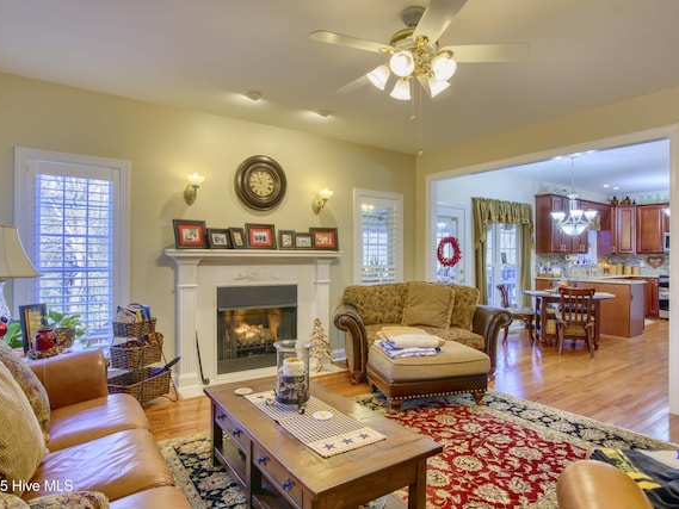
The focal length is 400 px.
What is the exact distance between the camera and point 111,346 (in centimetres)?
336

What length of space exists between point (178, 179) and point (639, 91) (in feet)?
13.8

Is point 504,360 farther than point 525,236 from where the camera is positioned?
No

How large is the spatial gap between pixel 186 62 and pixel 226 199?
1453mm

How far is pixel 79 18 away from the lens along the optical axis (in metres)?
2.46

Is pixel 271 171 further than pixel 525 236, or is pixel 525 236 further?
pixel 525 236

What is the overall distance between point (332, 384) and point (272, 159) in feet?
8.13

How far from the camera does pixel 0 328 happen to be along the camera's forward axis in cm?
259

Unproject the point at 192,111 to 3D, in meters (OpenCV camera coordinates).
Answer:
(-1.44, -1.41, 3.98)

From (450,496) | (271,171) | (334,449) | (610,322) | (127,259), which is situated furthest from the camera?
(610,322)

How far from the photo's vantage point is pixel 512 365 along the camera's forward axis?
4.74 metres

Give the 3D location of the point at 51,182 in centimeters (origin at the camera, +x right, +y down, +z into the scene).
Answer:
(-239, -59, 338)

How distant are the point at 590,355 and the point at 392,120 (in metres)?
3.95

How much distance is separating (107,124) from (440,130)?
335cm

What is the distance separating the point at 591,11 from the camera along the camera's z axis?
2306 mm

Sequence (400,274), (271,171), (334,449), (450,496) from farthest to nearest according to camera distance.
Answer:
(400,274) → (271,171) → (450,496) → (334,449)

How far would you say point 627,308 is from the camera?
20.7ft

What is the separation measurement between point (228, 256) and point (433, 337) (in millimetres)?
2126

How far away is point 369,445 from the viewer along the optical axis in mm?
1701

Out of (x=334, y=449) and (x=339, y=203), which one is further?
(x=339, y=203)

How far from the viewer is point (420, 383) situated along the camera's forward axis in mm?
3212

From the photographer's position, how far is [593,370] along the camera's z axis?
4.53 metres

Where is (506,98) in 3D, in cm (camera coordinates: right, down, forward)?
(150, -140, 358)
